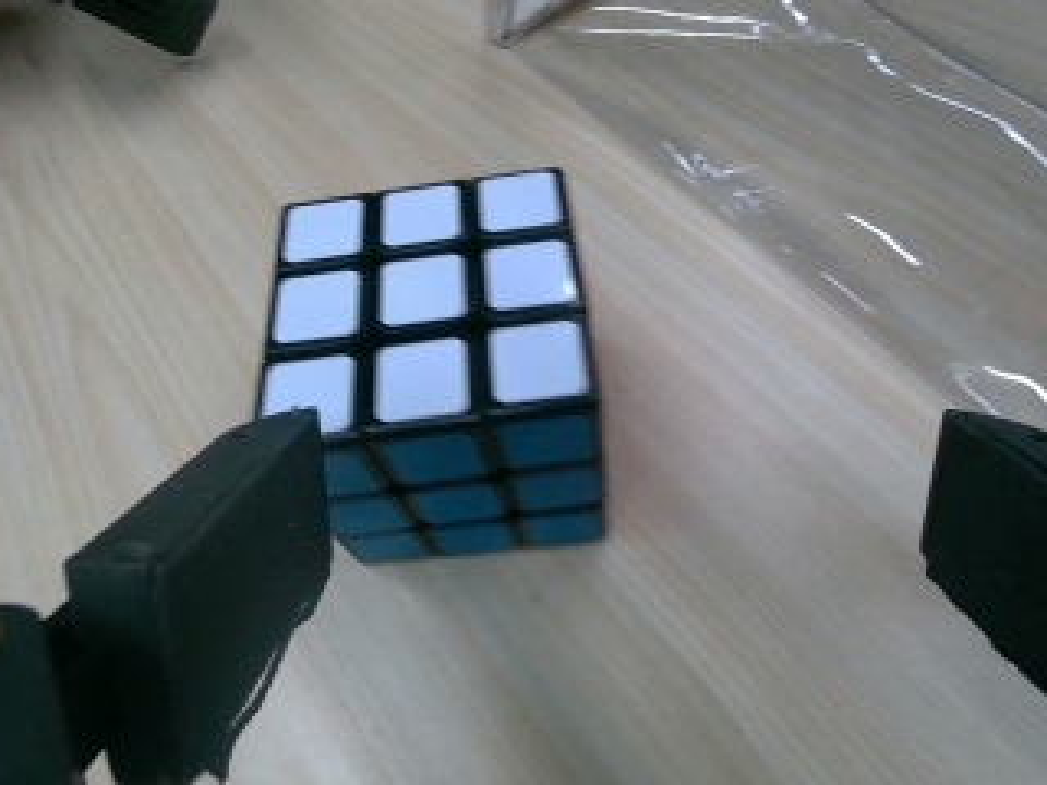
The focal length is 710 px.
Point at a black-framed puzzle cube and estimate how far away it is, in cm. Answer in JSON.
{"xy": [430, 338], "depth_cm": 11.8}
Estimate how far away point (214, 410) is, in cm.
18.3
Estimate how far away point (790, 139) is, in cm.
22.0
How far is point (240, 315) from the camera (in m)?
0.20
